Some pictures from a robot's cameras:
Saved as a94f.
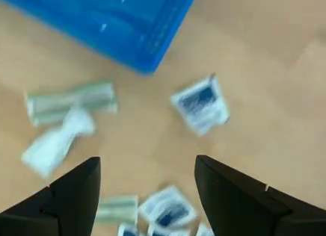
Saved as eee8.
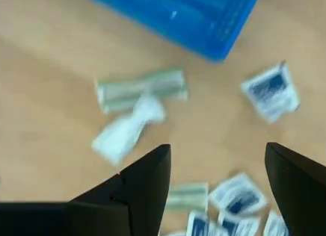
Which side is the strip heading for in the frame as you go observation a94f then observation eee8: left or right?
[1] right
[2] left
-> [1]
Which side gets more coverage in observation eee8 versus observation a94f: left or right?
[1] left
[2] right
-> [1]
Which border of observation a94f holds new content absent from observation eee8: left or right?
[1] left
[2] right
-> [2]
